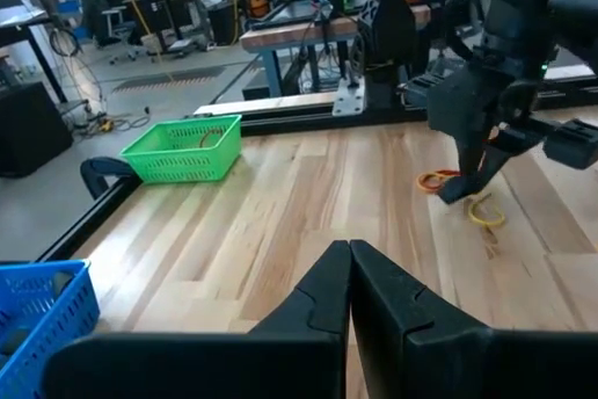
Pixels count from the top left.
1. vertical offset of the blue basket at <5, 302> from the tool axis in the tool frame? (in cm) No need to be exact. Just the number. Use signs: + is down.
16
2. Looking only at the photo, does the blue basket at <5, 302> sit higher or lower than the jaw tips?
Lower.
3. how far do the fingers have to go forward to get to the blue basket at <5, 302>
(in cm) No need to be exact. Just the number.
19
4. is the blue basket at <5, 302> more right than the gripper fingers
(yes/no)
No.
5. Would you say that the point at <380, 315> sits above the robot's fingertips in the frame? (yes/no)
No.
